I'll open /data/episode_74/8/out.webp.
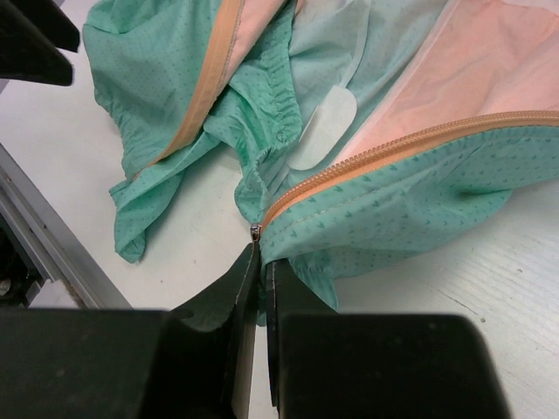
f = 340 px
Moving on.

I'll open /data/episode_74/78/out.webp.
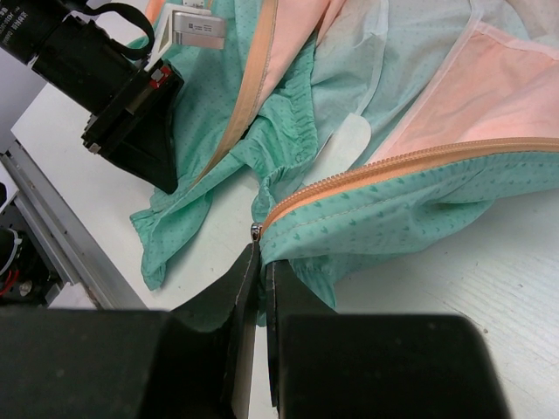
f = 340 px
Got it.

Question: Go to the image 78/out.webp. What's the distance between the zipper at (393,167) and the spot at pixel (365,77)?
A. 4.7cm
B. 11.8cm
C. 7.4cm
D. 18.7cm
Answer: D

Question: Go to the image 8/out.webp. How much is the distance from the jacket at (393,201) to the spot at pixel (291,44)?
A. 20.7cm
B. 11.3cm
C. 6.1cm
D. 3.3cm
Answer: A

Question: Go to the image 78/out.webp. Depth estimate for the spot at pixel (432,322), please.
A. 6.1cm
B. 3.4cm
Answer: B

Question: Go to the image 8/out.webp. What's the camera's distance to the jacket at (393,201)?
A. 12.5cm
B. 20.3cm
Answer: A

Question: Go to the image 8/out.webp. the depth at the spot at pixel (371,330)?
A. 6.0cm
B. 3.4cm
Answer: B

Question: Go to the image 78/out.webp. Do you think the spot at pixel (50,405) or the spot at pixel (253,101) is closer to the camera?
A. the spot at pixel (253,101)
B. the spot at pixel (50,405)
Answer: B

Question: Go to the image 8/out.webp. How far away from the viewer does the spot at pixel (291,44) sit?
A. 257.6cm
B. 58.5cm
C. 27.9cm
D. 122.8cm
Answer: C

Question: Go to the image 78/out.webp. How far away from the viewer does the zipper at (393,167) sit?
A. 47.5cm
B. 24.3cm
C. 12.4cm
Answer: C

